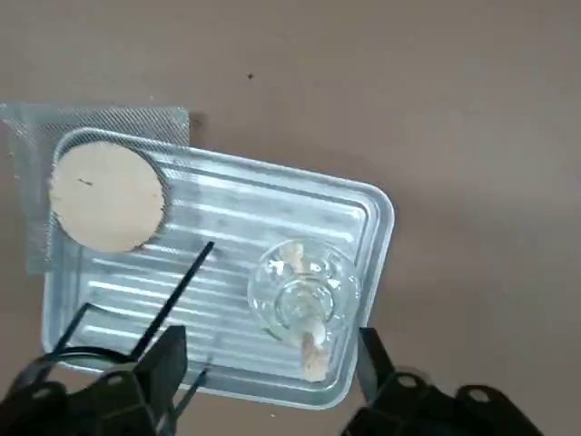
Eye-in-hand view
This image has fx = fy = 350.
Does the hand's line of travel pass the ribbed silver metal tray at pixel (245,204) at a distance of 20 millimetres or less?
no
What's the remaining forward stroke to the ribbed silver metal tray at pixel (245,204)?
The along-axis distance from the fingertips to the ribbed silver metal tray at pixel (245,204) works out to 126 millimetres.
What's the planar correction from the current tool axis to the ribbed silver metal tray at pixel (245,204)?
The alignment correction needed for the ribbed silver metal tray at pixel (245,204) in the gripper's own frame is 30 millimetres to the left and 49 millimetres up.
